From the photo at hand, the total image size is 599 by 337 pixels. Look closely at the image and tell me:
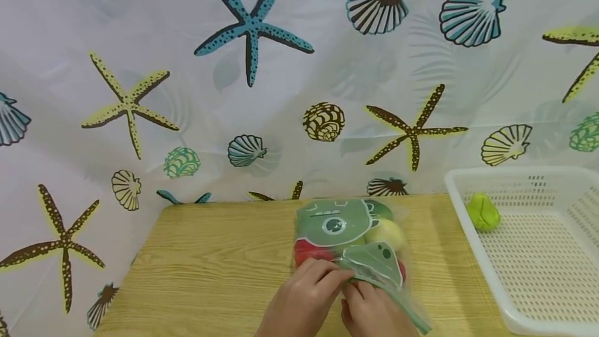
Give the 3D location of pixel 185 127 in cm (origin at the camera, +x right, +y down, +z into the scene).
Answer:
(-23.7, -9.3, 66.3)

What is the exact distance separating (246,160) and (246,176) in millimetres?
79

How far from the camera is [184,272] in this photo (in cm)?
65.0

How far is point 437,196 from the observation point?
74.3 cm

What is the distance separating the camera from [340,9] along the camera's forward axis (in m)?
0.477

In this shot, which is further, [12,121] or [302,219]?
[302,219]

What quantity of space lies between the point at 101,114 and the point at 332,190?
0.504 m

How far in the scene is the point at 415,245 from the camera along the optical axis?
0.641 meters

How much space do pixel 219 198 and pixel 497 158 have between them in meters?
0.630

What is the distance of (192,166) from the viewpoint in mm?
731

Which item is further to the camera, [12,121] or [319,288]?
[12,121]

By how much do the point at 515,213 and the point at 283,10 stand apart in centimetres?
60.3

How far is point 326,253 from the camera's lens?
57.7 centimetres

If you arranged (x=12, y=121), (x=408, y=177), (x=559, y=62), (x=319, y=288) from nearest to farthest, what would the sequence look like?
1. (x=319, y=288)
2. (x=12, y=121)
3. (x=559, y=62)
4. (x=408, y=177)

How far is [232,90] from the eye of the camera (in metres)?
0.592

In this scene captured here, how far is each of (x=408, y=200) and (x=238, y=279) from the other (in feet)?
1.361

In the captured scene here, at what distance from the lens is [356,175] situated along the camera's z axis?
734 mm

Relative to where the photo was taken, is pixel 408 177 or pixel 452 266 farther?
pixel 408 177

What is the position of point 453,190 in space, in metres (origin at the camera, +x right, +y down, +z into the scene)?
(0.284, 0.044, 0.612)

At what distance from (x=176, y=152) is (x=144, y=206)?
166 mm

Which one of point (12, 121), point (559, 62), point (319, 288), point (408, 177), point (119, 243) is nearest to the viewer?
point (319, 288)

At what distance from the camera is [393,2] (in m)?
0.484

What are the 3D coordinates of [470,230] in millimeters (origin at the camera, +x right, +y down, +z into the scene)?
(275, 112, 537)
